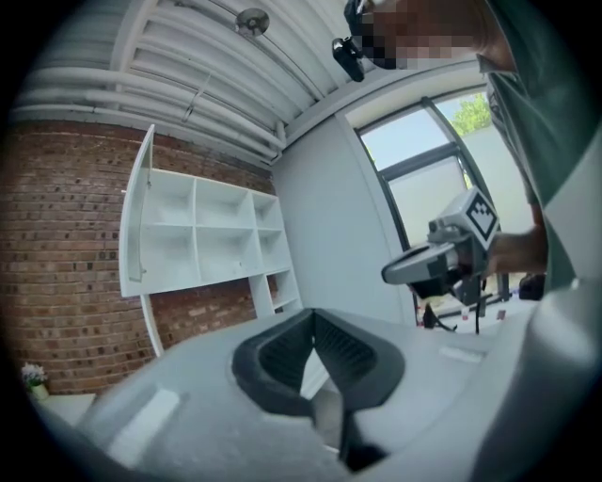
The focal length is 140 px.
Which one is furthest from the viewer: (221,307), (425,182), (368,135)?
(368,135)

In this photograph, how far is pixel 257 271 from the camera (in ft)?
3.03

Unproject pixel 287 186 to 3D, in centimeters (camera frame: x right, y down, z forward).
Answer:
(-22.1, -62.6, 158.1)

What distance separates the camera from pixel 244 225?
105.4cm

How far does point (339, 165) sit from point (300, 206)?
0.57m

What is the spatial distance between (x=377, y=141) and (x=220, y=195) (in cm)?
165.2

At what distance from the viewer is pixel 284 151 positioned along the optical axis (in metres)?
1.62

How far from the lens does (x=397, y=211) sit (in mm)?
1218

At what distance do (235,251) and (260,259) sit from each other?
10.20 inches

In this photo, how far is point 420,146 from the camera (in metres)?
1.05

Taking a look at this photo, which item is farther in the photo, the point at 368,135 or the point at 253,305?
the point at 368,135

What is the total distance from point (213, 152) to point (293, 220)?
3.584 feet

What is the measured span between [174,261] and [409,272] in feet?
3.54

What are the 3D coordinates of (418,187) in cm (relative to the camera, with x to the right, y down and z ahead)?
(109.3, -51.9, 113.5)

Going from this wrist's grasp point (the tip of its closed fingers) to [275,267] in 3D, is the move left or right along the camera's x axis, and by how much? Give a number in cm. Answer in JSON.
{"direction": "left", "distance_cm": 24.5}

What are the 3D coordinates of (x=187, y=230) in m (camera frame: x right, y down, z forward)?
(-0.670, -0.060, 0.665)

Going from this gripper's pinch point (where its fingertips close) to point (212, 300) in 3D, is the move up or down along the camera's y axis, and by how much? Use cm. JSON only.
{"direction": "down", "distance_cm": 37.4}

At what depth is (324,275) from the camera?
1326mm

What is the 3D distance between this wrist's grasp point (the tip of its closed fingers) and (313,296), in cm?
137.4

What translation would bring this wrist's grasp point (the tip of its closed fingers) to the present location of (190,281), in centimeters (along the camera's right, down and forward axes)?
(-72.8, 19.7, 61.3)

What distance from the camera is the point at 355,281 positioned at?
3.821ft

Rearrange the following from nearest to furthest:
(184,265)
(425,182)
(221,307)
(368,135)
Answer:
(184,265) → (221,307) → (425,182) → (368,135)

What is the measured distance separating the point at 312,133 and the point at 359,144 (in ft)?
2.00

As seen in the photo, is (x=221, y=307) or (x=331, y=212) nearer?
(x=221, y=307)

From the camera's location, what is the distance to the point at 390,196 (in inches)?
48.69

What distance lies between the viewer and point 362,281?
1130 mm

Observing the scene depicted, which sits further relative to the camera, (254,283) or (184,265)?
(254,283)
